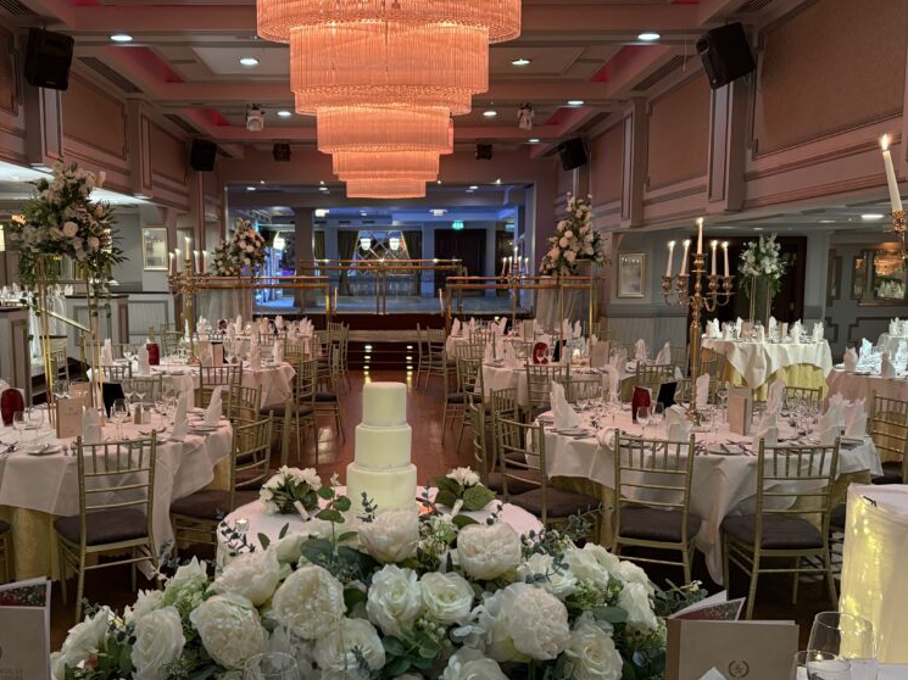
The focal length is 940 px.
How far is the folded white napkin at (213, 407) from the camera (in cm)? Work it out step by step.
Opposite edges: (214, 389), (214, 426)
Real size ≈ 22.5 cm
Size in pixels = 426 - 389 = 37 px
Depth = focal length × real size / size in pixels = 940 × 22.5 / 37 = 571.6 cm
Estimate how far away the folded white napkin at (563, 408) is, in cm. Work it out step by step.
Opposite edges: (556, 381), (563, 432)
Real size ≈ 28.9 cm
Size in pixels = √((563 - 556)² + (432 - 381)²) = 51 px
Depth = focal length × real size / size in pixels = 940 × 28.9 / 51 = 532.7 cm
